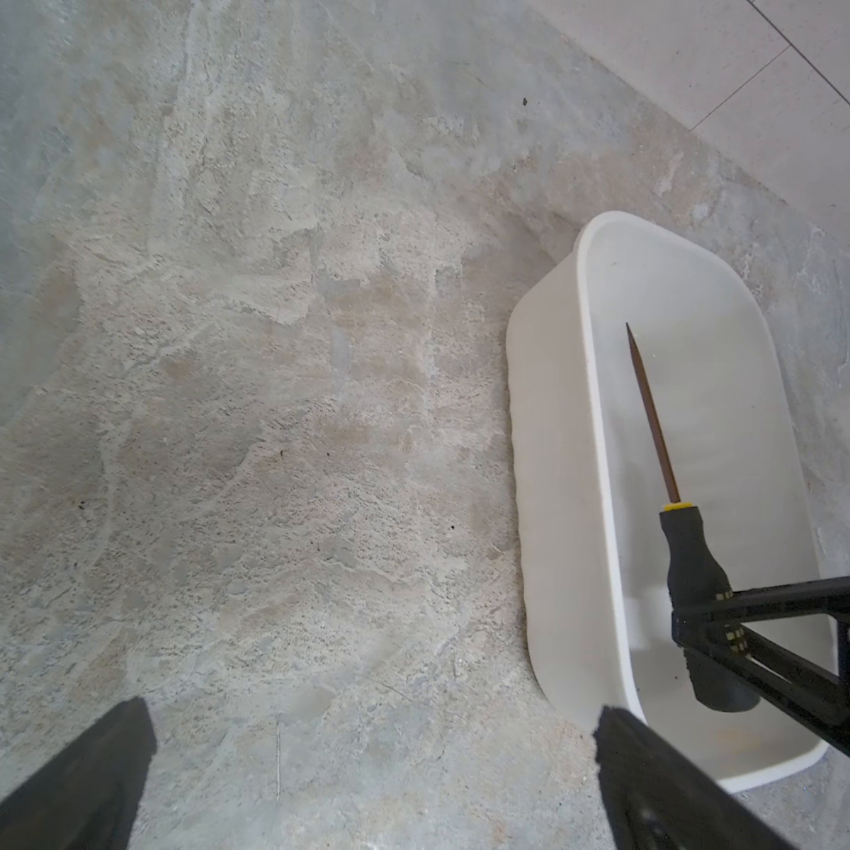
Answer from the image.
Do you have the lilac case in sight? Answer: no
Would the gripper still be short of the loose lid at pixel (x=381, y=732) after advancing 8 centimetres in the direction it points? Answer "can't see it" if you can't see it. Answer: can't see it
